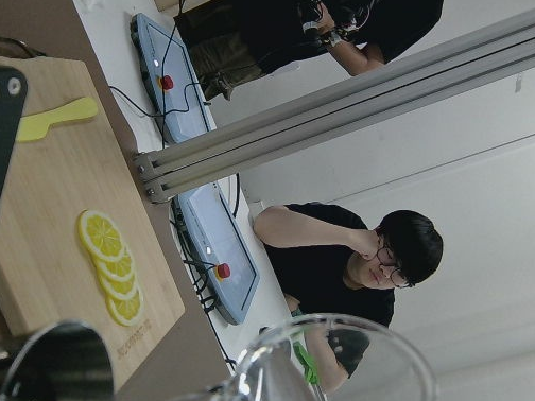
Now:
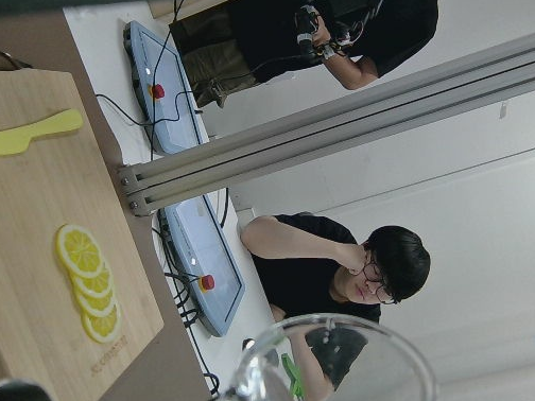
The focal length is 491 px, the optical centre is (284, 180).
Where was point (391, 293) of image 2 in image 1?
[405, 276]
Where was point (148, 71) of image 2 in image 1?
[156, 63]
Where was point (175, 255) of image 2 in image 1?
[190, 244]
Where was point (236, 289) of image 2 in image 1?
[251, 277]
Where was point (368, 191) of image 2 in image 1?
[377, 180]
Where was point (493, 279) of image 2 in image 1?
[504, 264]
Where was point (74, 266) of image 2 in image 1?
[97, 251]
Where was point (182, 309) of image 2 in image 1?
[199, 296]
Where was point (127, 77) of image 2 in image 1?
[136, 70]
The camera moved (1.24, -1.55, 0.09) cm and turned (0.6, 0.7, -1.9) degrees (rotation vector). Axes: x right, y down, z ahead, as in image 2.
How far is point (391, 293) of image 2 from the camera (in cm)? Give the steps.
In image 1: (405, 276)
Lens distortion: small
Corrected for the turn = (405, 276) rotated by (-0.6, -0.7, 1.9) degrees = (396, 285)
Disparity in y = 285 - 293 = -8 px, too small to triangulate
Depth by eye ≈ 133.4 cm
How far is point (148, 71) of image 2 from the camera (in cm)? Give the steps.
In image 1: (156, 63)
Lens distortion: small
Corrected for the turn = (156, 63) rotated by (-0.6, -0.7, 1.9) degrees = (154, 64)
Disparity in y = 64 - 71 = -7 px, too small to triangulate
Depth by eye ≈ 101.9 cm
